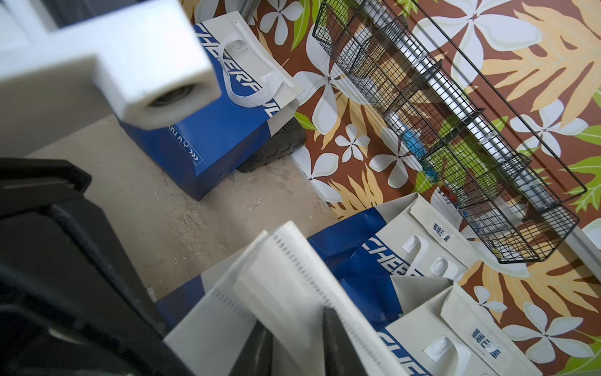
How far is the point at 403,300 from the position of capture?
28.7cm

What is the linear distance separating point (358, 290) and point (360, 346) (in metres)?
0.27

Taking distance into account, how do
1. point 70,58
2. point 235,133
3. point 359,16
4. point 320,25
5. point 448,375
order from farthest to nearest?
point 320,25 → point 359,16 → point 235,133 → point 448,375 → point 70,58

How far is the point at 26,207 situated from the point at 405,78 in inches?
24.74

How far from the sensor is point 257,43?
1.456 ft

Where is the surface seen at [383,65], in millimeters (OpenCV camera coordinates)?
(198, -273, 560)

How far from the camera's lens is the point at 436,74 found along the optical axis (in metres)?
0.49

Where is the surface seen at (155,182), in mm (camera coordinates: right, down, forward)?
(-241, -9, 374)

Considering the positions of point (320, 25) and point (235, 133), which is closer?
point (235, 133)

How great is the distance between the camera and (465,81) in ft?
1.63

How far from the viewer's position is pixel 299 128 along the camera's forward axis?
2.205ft

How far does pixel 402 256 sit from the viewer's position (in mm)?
382

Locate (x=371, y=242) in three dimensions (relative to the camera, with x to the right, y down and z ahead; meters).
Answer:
(0.117, 0.083, 0.380)

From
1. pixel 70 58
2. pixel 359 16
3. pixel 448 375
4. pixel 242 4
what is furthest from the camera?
pixel 242 4

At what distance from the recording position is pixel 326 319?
8.4cm

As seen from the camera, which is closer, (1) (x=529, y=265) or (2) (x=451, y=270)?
(2) (x=451, y=270)

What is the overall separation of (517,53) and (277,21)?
0.56 m

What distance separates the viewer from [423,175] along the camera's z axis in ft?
1.91

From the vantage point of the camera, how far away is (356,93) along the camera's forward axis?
612 mm

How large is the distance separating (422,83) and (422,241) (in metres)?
0.34

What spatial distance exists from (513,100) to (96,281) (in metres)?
0.66

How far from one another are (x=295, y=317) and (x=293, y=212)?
479 mm

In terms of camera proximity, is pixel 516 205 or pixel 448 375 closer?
pixel 448 375
